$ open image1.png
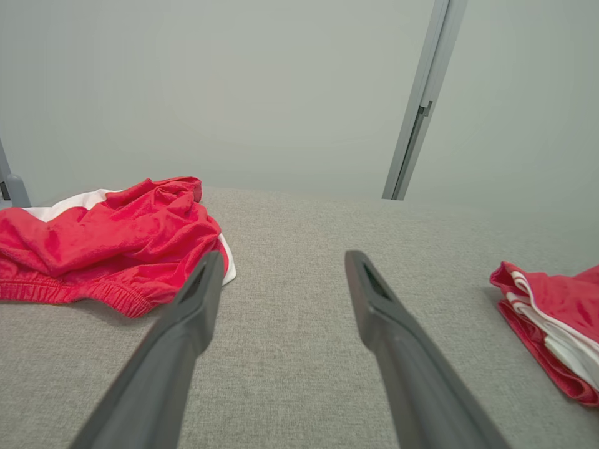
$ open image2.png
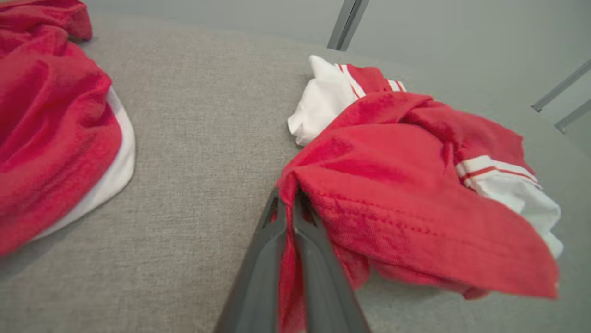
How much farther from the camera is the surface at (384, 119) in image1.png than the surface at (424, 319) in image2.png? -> 62.0 cm
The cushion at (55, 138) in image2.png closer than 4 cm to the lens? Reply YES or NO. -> NO
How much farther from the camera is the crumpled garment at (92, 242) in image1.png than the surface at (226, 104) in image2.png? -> 5.9 cm
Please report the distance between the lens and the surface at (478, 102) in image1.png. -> approximately 75.5 cm
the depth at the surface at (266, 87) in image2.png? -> approximately 22.2 cm
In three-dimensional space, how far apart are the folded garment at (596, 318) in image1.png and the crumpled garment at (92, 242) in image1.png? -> approximately 42.3 cm
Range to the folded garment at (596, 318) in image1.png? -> approximately 24.1 cm
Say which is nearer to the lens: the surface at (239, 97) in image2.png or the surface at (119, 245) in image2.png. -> the surface at (119, 245) in image2.png
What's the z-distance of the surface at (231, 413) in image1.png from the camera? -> approximately 18.4 cm
